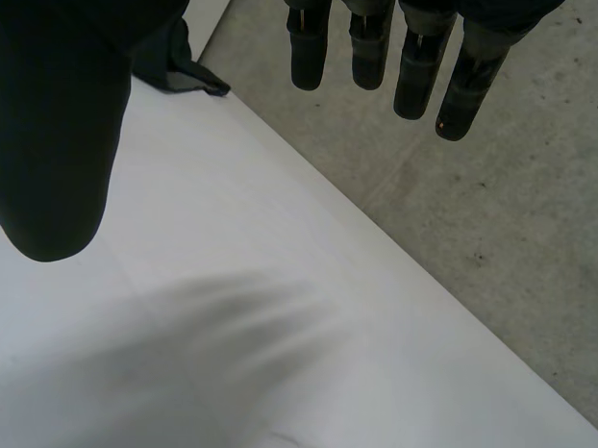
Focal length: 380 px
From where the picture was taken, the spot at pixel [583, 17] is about 547 millimetres away.
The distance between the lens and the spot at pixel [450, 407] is 319 millimetres.
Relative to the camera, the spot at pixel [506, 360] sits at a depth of 530 millimetres.
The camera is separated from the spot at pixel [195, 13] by 863 millimetres.
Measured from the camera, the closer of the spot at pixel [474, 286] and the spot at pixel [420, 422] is the spot at pixel [420, 422].
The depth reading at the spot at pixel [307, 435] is 201 millimetres.
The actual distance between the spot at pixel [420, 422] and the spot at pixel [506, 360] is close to 328 millimetres.
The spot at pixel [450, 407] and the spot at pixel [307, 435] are 176 millimetres apart.
